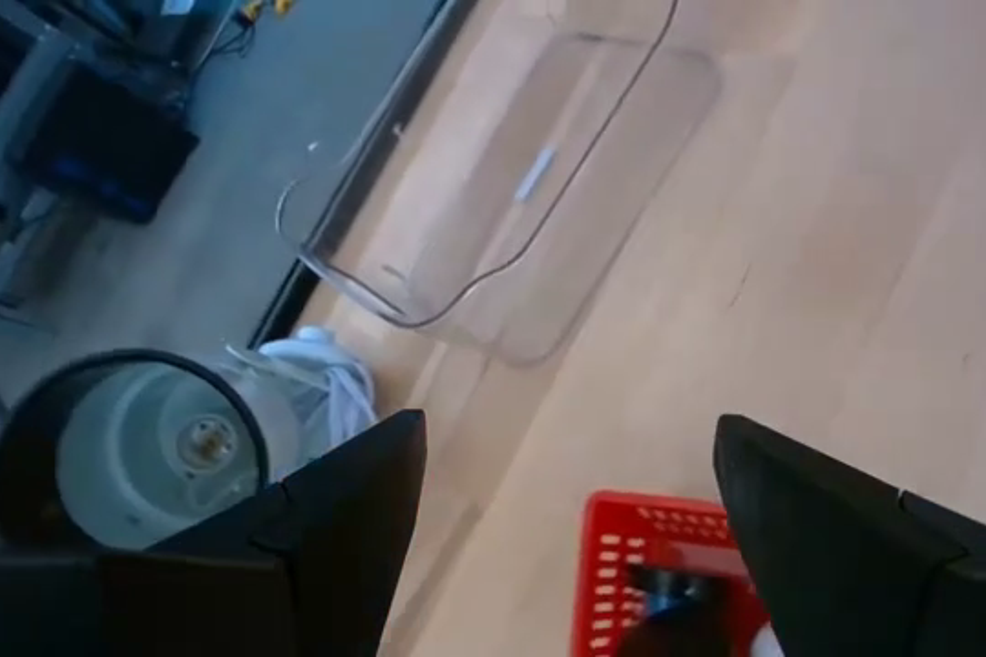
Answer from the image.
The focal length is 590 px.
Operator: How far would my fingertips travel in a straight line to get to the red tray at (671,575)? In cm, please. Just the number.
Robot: 16.5
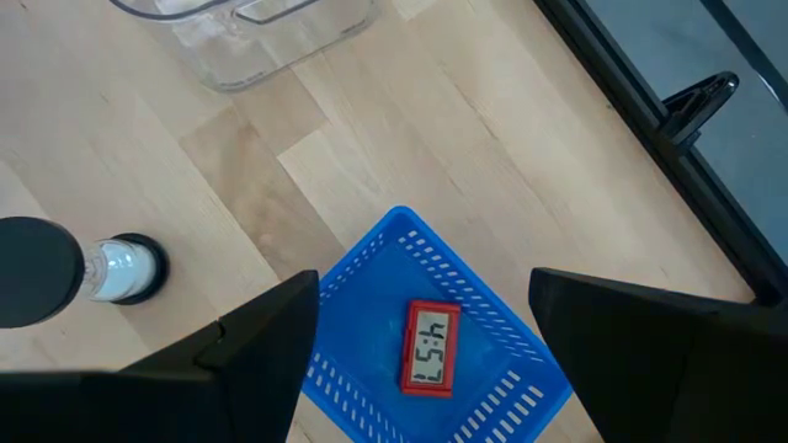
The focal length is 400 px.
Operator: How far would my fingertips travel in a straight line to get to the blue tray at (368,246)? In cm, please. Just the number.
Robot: 13.2
